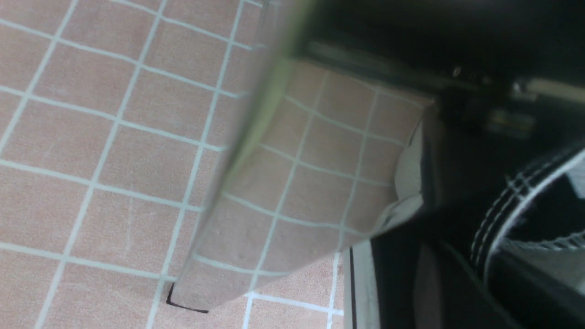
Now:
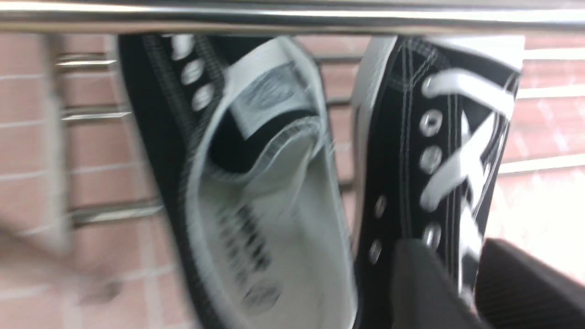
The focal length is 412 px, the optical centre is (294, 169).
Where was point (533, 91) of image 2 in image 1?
out of view
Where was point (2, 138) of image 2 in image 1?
[154, 85]
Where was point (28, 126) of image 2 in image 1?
[183, 82]
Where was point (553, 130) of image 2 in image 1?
out of view
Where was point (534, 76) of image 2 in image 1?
out of view
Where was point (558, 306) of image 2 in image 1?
on the gripper
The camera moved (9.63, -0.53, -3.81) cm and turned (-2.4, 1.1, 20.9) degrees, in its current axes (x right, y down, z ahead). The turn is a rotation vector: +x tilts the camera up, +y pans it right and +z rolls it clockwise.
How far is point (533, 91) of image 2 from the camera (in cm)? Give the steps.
Same point in image 1: out of view, so can't triangulate
Estimated depth ≈ 42.0 cm
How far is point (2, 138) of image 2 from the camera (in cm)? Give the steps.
Same point in image 1: (154, 85)
Lens distortion: small
Corrected for the turn = (154, 85) rotated by (2.4, -1.1, -20.9) degrees = (120, 125)
Parallax in x = 120 - 2 = 118 px
Pixels from centre = 120 - 294 = -174 px
Depth = (focal length · move right - pixels from centre · move ahead) / parallax = (412 · 9.63 - (-174) · (-3.81)) / 118 = (3967.56 - 662.94) / 118 = 3304.62 / 118 = 28.0 cm
